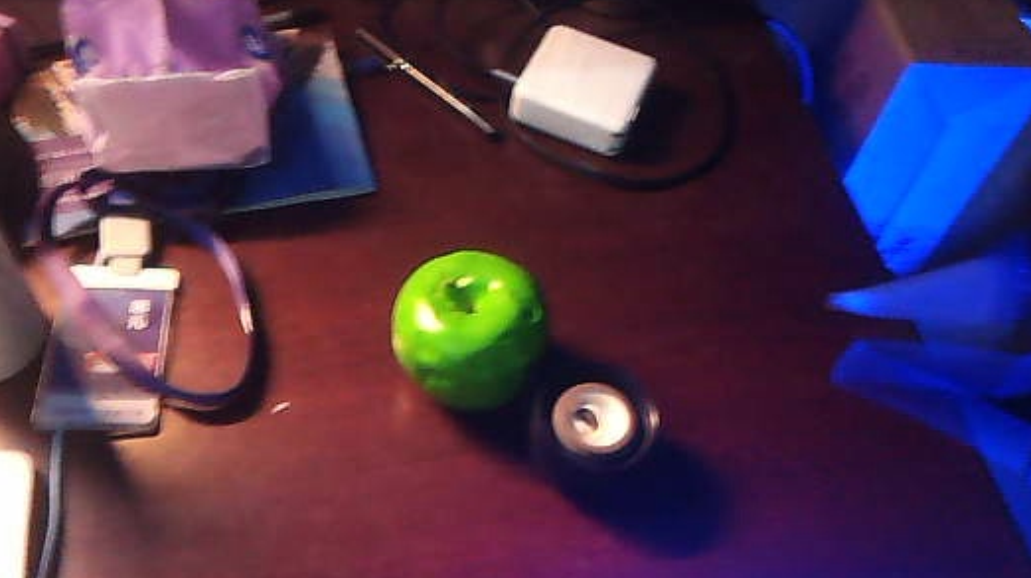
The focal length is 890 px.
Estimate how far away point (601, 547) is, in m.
0.450
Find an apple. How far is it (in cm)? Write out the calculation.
Location: (469, 312)
Edge pixels: (429, 392), (507, 259)
Size in the image = √((507 - 429)² + (392 - 259)²) = 154 px
Physical size ≈ 7.8 cm
Depth = focal length × physical size / size in the image = 890 × 7.8 / 154 = 45.1 cm
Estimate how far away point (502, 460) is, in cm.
47.3
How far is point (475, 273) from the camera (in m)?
0.452
